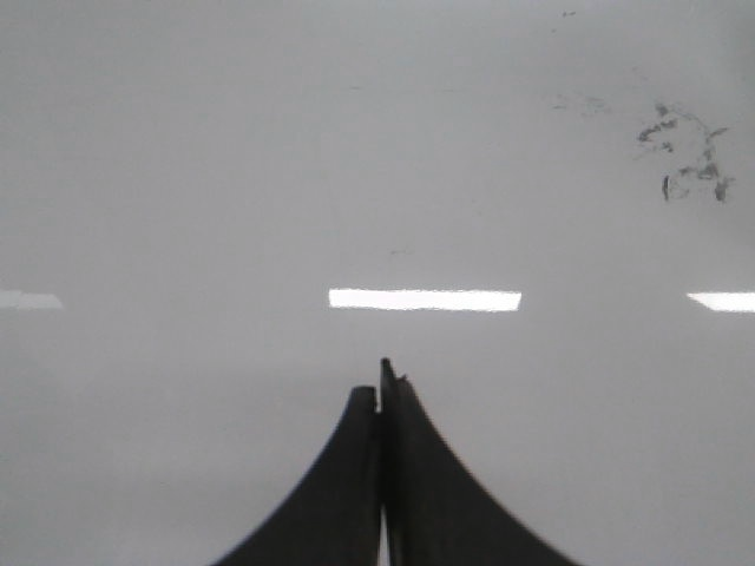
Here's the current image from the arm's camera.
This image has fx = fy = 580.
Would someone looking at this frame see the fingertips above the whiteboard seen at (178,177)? No.
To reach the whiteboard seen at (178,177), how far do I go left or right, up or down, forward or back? Measured from the fingertips in the gripper frame, the whiteboard seen at (178,177) lies 120 mm left, 1 mm up and 241 mm forward.
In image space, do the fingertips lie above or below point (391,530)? In the frame, the fingertips are above point (391,530).
